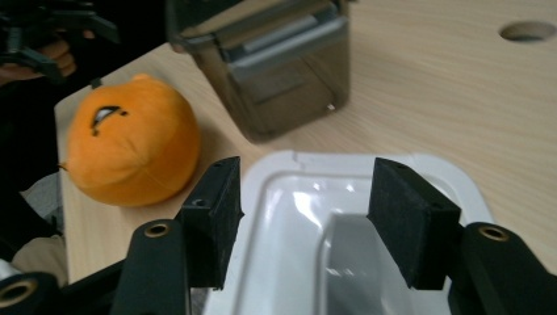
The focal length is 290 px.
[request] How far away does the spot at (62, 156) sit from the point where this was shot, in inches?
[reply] 16
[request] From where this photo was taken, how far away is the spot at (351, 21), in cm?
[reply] 44
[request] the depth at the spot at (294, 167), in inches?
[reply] 9
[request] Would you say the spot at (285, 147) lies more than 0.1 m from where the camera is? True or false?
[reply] True.
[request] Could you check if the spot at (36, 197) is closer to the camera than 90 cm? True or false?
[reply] False.
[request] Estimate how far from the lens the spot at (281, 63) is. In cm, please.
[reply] 21
